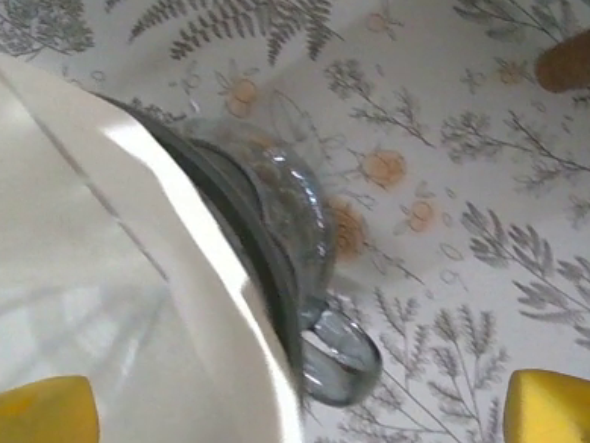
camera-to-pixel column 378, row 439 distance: 29 cm
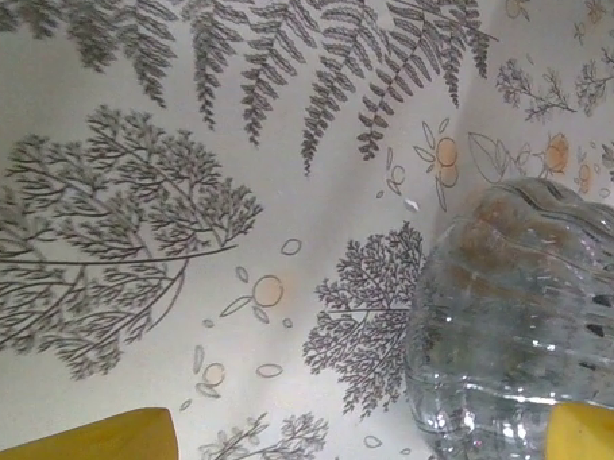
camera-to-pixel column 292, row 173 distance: 15 cm
